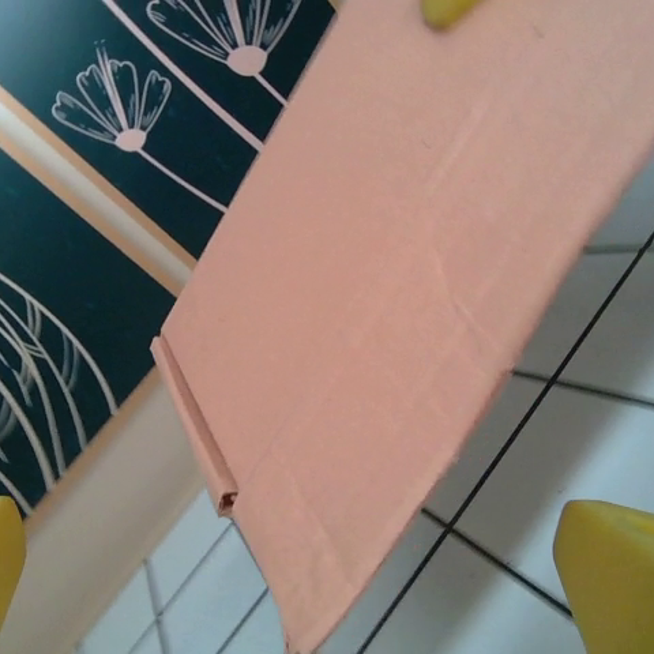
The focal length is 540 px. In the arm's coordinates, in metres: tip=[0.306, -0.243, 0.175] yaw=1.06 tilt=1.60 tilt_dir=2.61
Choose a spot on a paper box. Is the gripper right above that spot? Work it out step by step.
Paper box: at (436, 176)
Spot straight below the gripper: (342, 568)
Offset right in the image ~ 0.059 m
Offset up in the image ~ 0.049 m
Image right, in the arm's axes = (cos(yaw), sin(yaw)) = (cos(1.06), sin(1.06)) = (0.489, 0.872)
Image up, in the arm's axes = (-sin(yaw), cos(yaw)) = (-0.872, 0.489)
Move = offset right * image right + offset up * image up = 0.059 * (0.489, 0.872) + 0.049 * (-0.872, 0.489) = (-0.014, 0.075) m
New position = tip + move = (0.306, -0.243) + (-0.014, 0.075) = (0.292, -0.168) m
Distance to move = sqrt((-0.014)**2 + 0.075**2) = 0.076 m
Lined up (within 0.02 m)? 0.076 >= 0.02, so no
